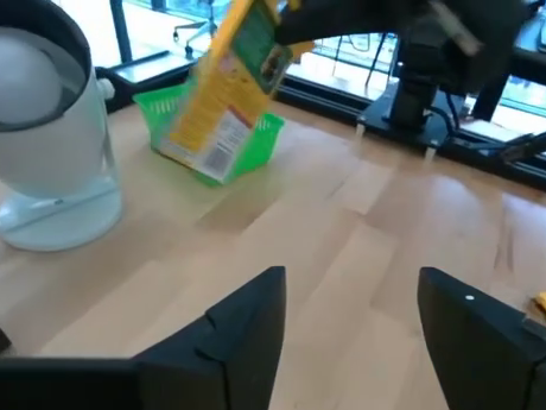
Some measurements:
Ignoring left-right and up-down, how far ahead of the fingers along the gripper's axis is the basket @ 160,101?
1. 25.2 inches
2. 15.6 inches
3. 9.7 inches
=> 2
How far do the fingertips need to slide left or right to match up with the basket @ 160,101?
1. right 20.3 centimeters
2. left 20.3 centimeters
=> 2
